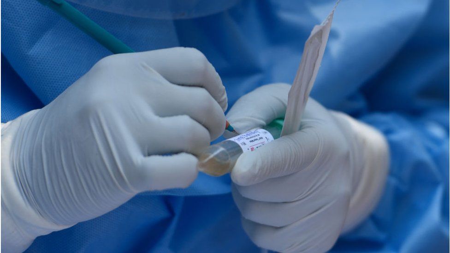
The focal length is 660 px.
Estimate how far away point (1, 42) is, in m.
0.420
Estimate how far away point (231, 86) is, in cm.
48.7
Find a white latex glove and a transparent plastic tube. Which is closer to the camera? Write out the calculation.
White latex glove: pixel (305, 173), depth ≈ 43.6 cm
Transparent plastic tube: pixel (235, 148), depth ≈ 38.6 cm
Depths: 38.6 < 43.6
Closer to the camera: transparent plastic tube
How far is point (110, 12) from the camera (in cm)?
42.7
